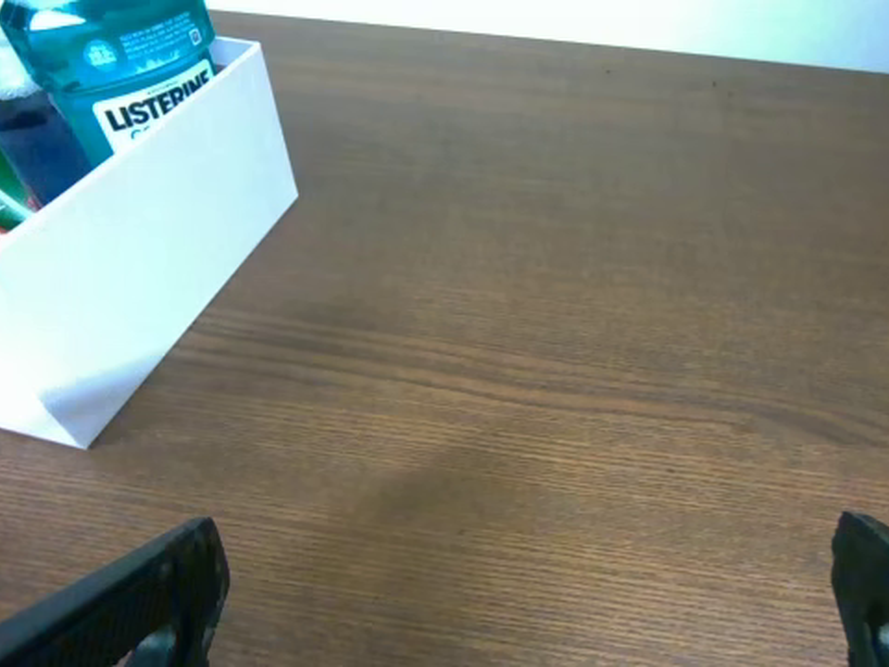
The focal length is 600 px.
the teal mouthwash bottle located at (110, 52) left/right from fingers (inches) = left by 6.6
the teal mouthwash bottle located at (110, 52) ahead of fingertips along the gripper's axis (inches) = 7.7
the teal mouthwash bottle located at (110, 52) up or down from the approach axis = up
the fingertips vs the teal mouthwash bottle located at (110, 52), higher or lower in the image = lower
